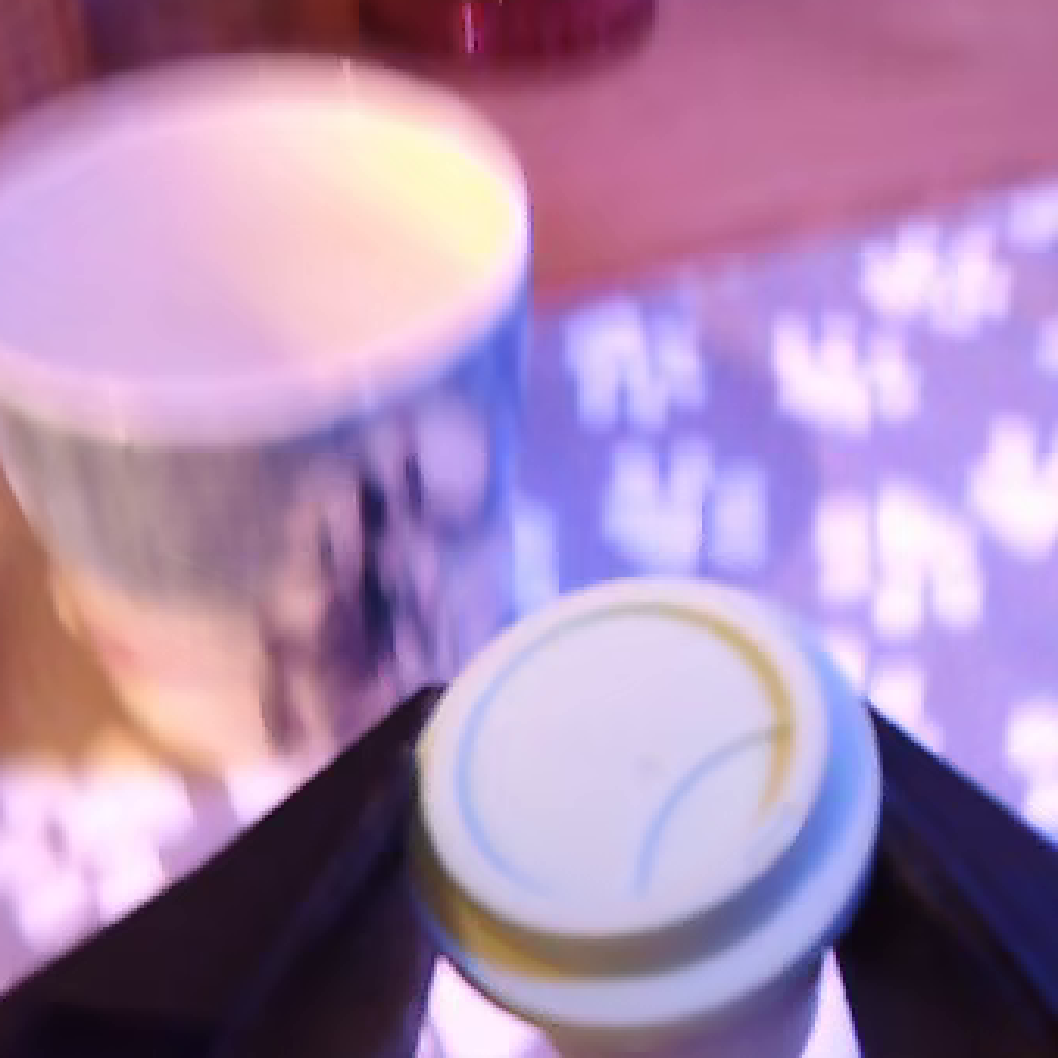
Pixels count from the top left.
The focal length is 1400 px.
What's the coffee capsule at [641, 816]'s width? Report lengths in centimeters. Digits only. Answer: 3.3
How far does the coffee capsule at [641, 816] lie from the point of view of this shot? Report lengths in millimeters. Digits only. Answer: 98
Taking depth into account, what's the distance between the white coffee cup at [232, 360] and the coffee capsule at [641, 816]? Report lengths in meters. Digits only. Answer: 0.167
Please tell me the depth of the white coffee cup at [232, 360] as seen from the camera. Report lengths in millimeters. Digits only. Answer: 248
